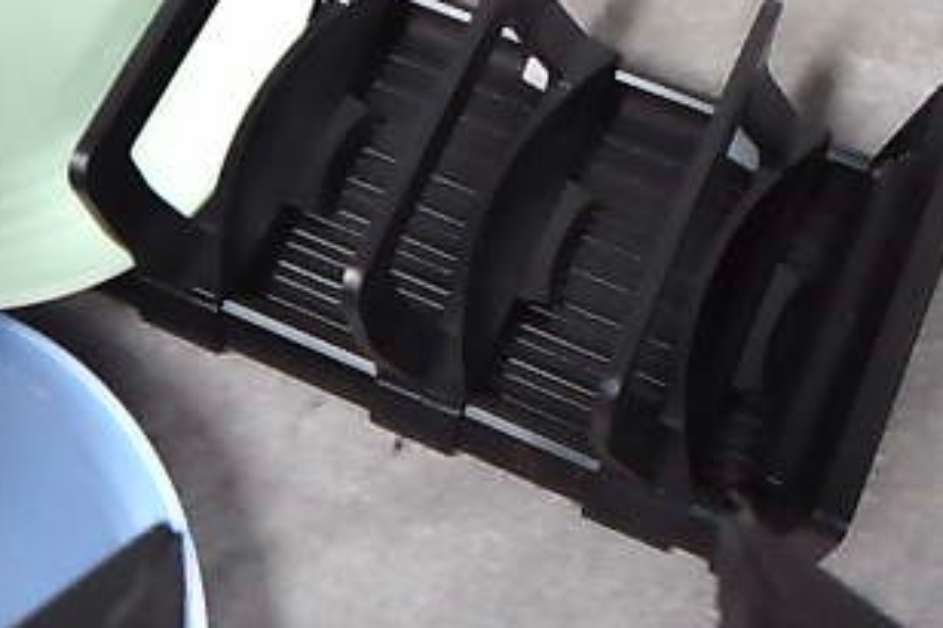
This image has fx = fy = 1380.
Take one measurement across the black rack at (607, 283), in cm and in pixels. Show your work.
Real span ≈ 18.0 cm
Edges: (138, 45), (918, 327)
Span in the image = sqrt((918 - 138)^2 + (327 - 45)^2) = 829 px
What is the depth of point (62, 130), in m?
0.348
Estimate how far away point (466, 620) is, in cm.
33.8
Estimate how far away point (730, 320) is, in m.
0.350
